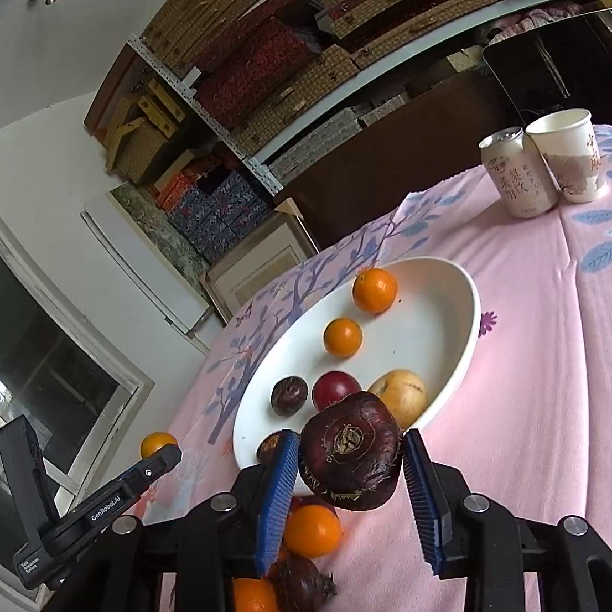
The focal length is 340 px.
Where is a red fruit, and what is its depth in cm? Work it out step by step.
Pixel: (335, 384)
Endpoints: (312, 397), (352, 377)
Apparent span = sqrt((352 - 312)^2 + (397 - 377)^2) = 45 px
Physical span ≈ 3.5 cm
Depth = focal length * physical span / apparent span = 340 * 3.5 / 45 = 26.4 cm
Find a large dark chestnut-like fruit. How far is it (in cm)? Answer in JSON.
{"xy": [350, 459], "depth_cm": 11.5}
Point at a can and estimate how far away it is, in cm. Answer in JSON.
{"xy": [513, 161], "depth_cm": 26.6}
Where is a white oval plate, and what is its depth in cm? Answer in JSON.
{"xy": [427, 333], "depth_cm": 28.1}
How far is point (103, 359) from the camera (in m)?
1.192
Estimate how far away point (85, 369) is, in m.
1.185
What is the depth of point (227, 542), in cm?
6.5
